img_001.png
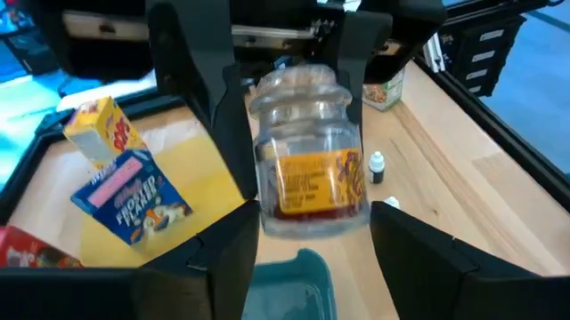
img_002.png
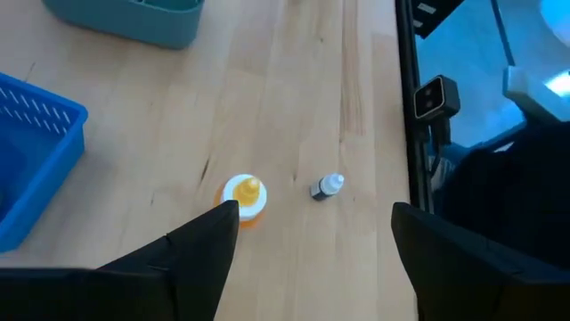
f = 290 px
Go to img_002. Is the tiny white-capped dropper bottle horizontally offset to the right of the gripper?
yep
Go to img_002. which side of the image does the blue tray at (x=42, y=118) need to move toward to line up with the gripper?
right
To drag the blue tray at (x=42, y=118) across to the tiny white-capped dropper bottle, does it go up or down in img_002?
down
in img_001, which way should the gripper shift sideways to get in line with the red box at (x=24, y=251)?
left
